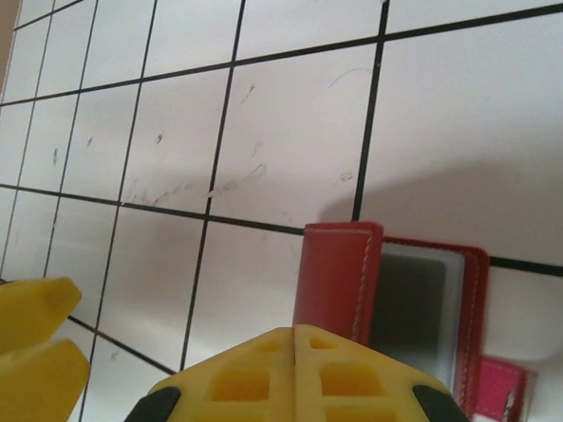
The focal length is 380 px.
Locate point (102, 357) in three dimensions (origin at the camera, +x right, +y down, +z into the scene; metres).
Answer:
(-0.135, 0.110, 0.281)

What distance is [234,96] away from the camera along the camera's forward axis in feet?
0.775

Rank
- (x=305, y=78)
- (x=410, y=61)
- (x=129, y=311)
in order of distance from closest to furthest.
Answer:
(x=410, y=61) < (x=305, y=78) < (x=129, y=311)

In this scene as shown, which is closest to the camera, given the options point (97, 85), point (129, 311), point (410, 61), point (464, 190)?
point (464, 190)

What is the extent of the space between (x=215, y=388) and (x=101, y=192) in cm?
28.4

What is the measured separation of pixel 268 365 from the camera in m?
0.071

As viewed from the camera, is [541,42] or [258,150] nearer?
[541,42]

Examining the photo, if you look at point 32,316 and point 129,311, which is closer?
point 32,316

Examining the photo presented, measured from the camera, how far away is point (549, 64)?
5.54 inches

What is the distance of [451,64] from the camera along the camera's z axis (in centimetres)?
16.2

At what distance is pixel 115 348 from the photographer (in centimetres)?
27.4

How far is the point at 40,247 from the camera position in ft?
1.184

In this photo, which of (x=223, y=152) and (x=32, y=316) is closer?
(x=32, y=316)

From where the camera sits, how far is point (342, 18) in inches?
7.77

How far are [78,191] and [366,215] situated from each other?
272 millimetres

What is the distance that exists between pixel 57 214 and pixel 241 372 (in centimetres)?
34.6

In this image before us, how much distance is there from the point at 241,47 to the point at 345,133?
0.330ft

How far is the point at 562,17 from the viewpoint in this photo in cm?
14.0

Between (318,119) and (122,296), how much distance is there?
192 millimetres

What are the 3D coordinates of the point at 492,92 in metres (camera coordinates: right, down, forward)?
(0.086, -0.049, 0.151)

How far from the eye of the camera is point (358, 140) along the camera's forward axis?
183mm

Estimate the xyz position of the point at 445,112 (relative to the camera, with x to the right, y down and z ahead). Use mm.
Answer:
(71, -43, 161)

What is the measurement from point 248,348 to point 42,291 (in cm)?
16.5
